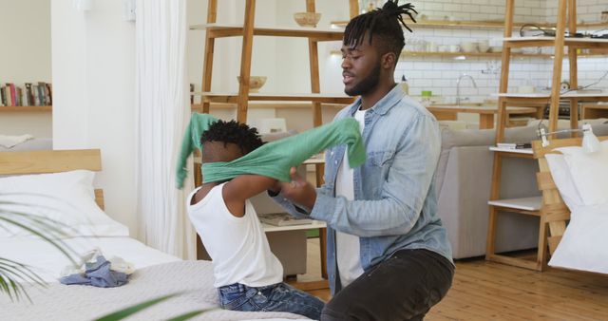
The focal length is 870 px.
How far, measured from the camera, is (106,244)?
4.02 m

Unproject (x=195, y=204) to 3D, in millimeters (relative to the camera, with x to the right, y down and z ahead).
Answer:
(-306, 124, 2447)

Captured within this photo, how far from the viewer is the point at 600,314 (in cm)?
454

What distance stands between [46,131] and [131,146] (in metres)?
3.97

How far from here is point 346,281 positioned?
2588 millimetres

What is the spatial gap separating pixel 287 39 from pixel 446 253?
8143 millimetres

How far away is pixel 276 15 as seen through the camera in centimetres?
1041

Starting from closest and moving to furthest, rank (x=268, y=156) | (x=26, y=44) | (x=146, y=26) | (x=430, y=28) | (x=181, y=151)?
(x=268, y=156), (x=181, y=151), (x=146, y=26), (x=26, y=44), (x=430, y=28)

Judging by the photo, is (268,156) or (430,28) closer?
(268,156)

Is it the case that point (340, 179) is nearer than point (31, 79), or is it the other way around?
point (340, 179)

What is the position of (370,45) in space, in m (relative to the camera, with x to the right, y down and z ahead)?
(0.19, -0.33, 2.47)

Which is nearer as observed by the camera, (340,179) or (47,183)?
(340,179)

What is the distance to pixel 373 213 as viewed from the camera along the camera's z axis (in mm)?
2285

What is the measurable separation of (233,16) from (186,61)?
9.80 ft

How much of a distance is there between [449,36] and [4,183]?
26.1ft

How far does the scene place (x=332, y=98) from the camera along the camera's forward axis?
16.3ft

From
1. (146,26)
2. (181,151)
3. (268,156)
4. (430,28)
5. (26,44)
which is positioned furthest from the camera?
(430,28)

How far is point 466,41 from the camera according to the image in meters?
11.4

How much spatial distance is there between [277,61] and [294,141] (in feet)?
26.8

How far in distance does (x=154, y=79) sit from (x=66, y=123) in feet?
2.33

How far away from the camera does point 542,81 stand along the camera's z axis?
39.7 ft

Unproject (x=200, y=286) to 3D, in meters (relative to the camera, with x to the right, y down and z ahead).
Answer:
(-0.35, 0.43, 2.95)

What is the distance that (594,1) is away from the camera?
451 inches
